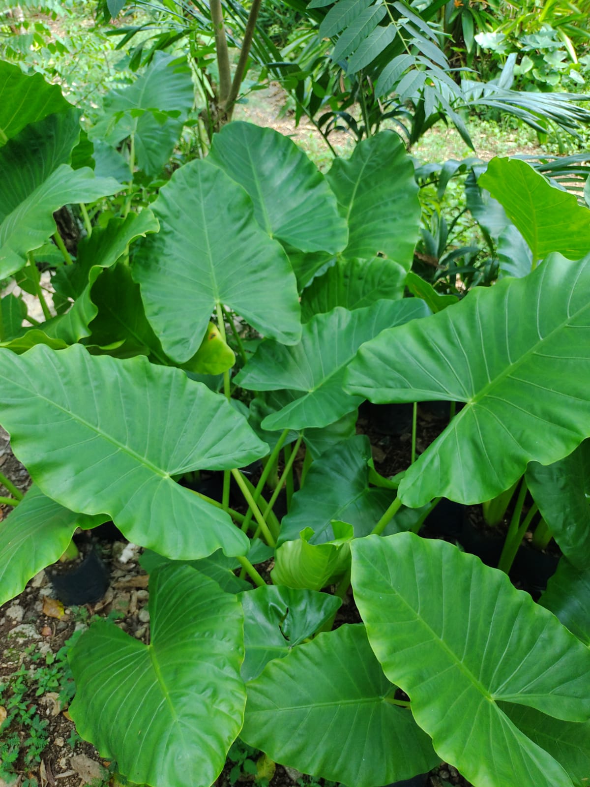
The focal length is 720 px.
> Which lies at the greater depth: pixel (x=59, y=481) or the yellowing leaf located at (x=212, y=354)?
yellowing leaf located at (x=212, y=354)
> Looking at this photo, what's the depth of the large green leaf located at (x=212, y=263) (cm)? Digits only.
163
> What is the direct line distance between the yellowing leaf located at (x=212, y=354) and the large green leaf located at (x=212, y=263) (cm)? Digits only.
21
